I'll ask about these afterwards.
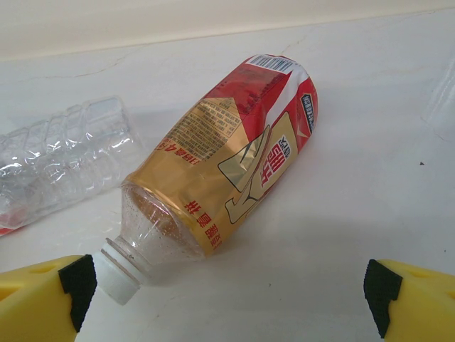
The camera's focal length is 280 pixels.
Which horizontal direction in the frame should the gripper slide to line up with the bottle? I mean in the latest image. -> left
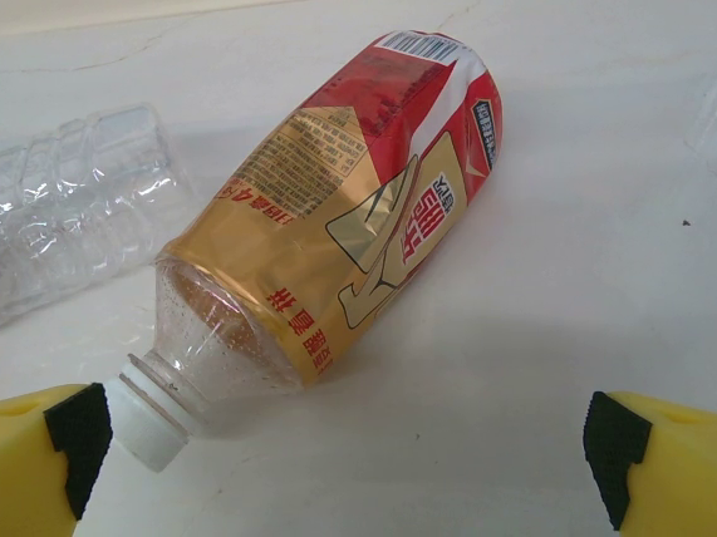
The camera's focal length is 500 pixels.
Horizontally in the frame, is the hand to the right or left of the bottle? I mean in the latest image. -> right
